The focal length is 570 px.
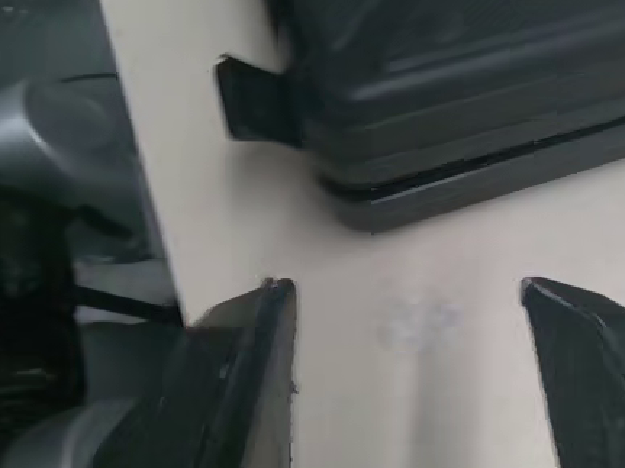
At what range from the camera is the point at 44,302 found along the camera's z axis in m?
0.313

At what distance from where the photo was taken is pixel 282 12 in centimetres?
15.3

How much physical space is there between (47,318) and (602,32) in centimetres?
29.3

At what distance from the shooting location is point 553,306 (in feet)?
0.282

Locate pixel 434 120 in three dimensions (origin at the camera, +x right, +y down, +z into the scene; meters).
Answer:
(0.030, -0.028, 0.140)

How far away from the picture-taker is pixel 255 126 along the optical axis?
156 mm

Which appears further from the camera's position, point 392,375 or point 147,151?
point 147,151

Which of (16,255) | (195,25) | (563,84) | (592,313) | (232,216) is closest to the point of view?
(592,313)

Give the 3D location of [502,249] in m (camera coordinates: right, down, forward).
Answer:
(0.059, 0.005, 0.174)

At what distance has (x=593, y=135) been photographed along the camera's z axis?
16.2 cm

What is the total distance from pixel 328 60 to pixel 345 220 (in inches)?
2.21

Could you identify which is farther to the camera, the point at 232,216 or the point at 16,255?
the point at 16,255

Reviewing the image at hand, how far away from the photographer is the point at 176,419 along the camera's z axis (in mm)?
62

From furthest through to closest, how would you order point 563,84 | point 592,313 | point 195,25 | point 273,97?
point 195,25 → point 273,97 → point 563,84 → point 592,313

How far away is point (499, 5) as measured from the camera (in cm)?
13.6

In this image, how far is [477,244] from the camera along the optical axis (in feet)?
0.577

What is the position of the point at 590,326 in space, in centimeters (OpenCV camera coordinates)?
(3.7, 1.2, 7.2)

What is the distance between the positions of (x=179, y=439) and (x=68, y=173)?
365mm

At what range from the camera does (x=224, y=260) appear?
189 millimetres

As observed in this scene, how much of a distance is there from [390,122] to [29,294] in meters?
0.241

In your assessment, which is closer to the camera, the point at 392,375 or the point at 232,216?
the point at 392,375

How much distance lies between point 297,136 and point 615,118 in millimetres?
94

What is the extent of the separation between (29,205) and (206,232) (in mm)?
183
